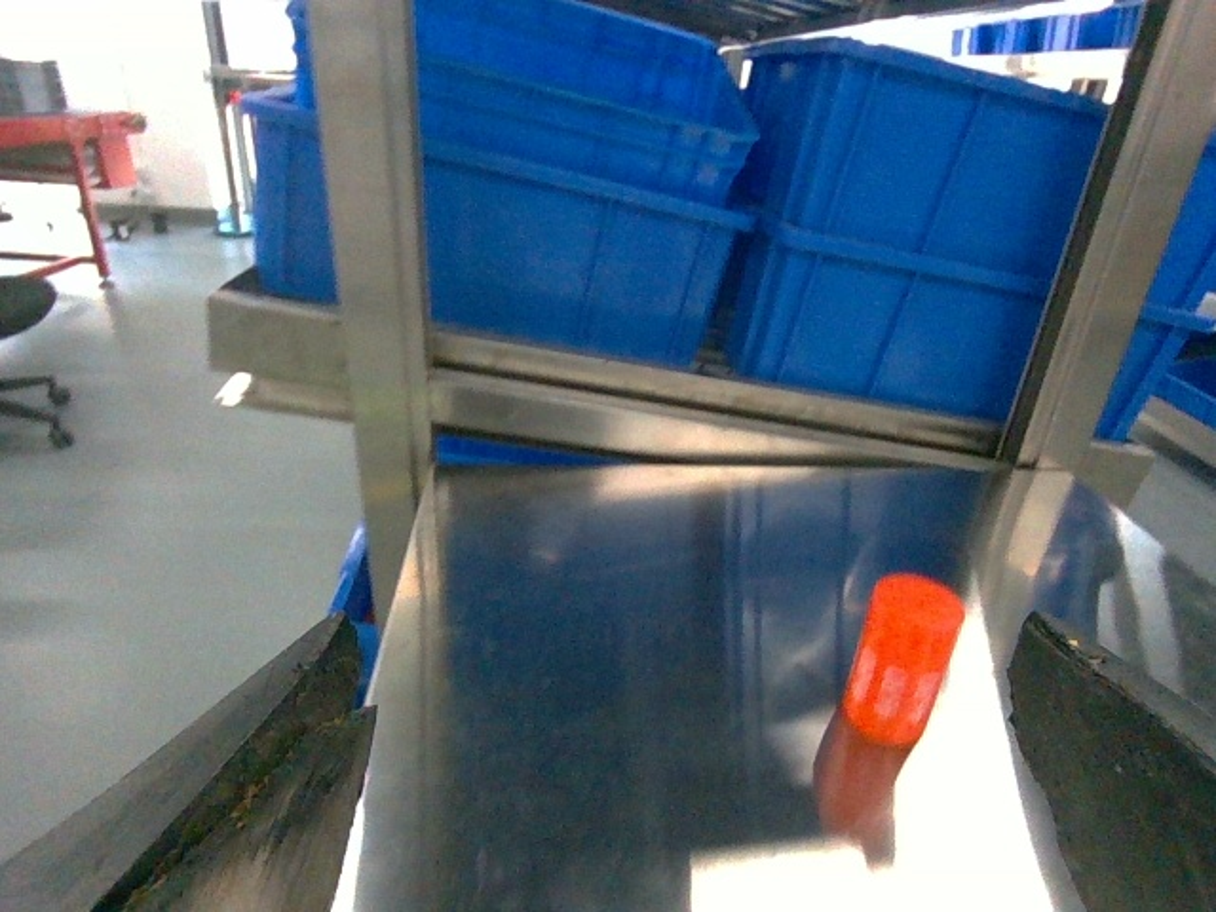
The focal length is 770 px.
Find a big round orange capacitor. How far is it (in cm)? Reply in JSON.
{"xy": [914, 622], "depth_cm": 38.8}
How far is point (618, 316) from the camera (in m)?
0.79
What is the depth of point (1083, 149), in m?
0.69
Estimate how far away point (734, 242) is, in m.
0.81
